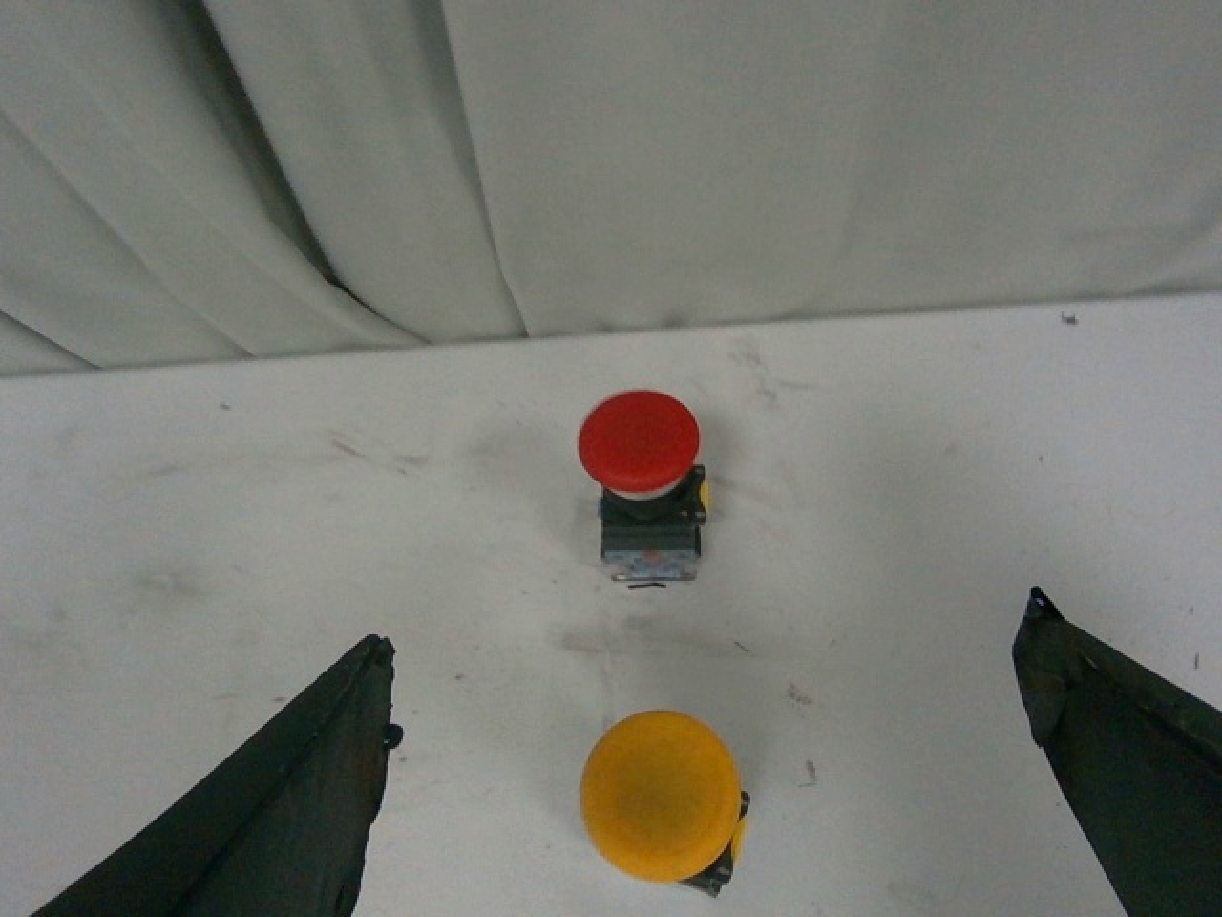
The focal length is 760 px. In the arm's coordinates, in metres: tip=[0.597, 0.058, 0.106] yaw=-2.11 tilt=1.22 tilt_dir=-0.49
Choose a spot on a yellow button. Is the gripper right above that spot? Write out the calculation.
Yellow button: pixel (659, 782)
Spot straight below the gripper: (695, 827)
Error right in the picture ≈ -0.008 m
Error up in the picture ≈ 0.009 m
Picture right, in the arm's axes = (cos(yaw), sin(yaw)) = (cos(-2.11), sin(-2.11)) = (-0.513, -0.858)
Picture up, in the arm's axes = (-sin(yaw), cos(yaw)) = (0.858, -0.513)
Move = error right × picture right + error up × picture up = -0.008 × (-0.513, -0.858) + 0.009 × (0.858, -0.513) = (0.012, 0.002) m
Target = tip + move = (0.597, 0.058) + (0.012, 0.002) = (0.609, 0.060) m
Length of the move = √(0.012² + 0.002²) = 0.012 m
Lined up (within 0.02 m)? 0.012 < 0.02, so yes
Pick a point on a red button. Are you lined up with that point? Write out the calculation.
Red button: pixel (638, 444)
Spot straight below the gripper: (695, 827)
Error right in the picture ≈ -0.011 m
Error up in the picture ≈ 0.109 m
Picture right, in the arm's axes = (cos(yaw), sin(yaw)) = (cos(-2.11), sin(-2.11)) = (-0.513, -0.858)
Picture up, in the arm's axes = (-sin(yaw), cos(yaw)) = (0.858, -0.513)
Move = error right × picture right + error up × picture up = -0.011 × (-0.513, -0.858) + 0.109 × (0.858, -0.513) = (0.099, -0.046) m
Target = tip + move = (0.597, 0.058) + (0.099, -0.046) = (0.696, 0.012) m
Length of the move = √(0.099² + (-0.046)²) = 0.109 m
Lined up (within 0.02 m)? 0.109 ≥ 0.02, so no
